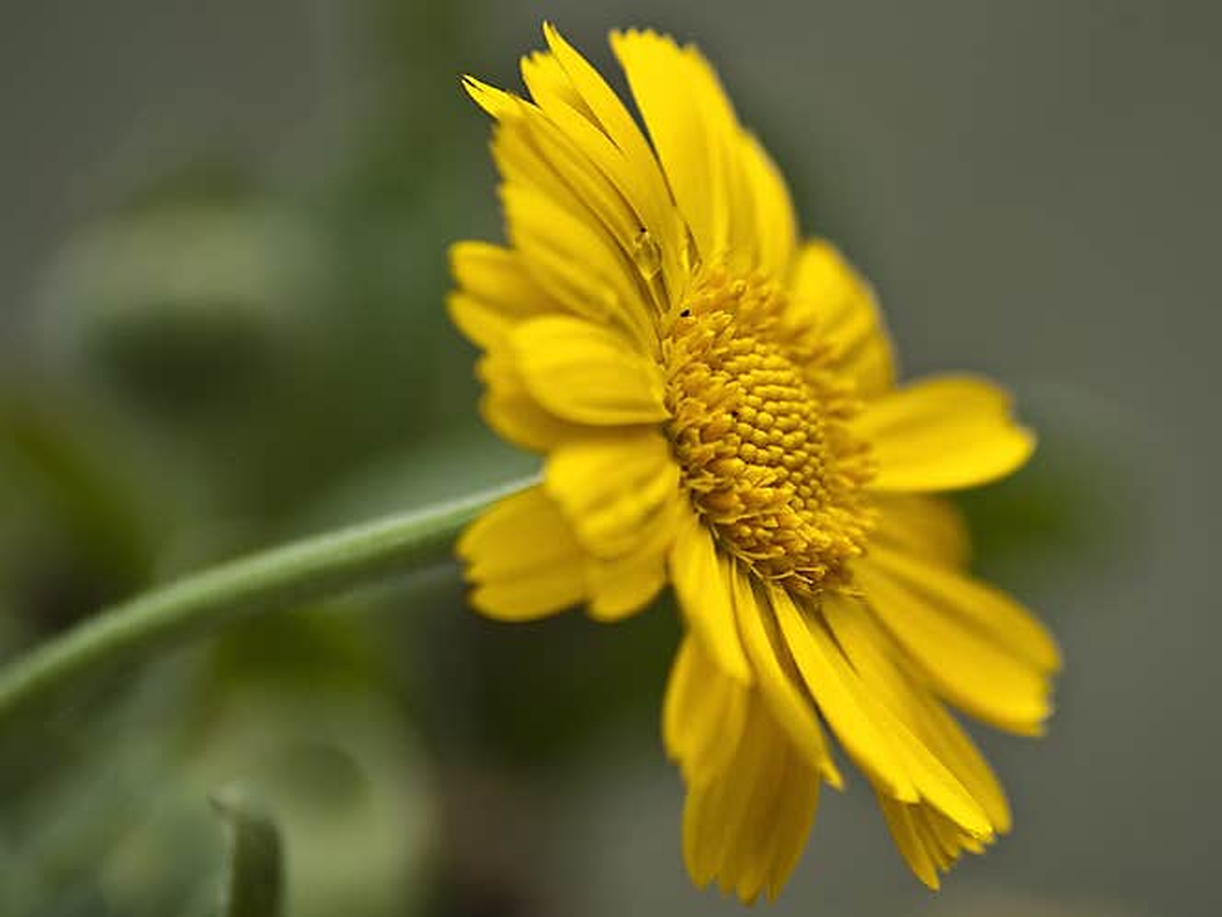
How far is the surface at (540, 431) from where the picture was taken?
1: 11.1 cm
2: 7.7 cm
1: 11.1 cm

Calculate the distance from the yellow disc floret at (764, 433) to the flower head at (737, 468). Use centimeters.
0.4 cm.

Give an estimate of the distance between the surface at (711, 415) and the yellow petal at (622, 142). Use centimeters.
1.4 cm.

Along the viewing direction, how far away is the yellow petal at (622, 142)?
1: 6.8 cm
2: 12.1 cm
2: 12.1 cm

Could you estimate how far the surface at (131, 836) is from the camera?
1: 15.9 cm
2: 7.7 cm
1: 15.9 cm

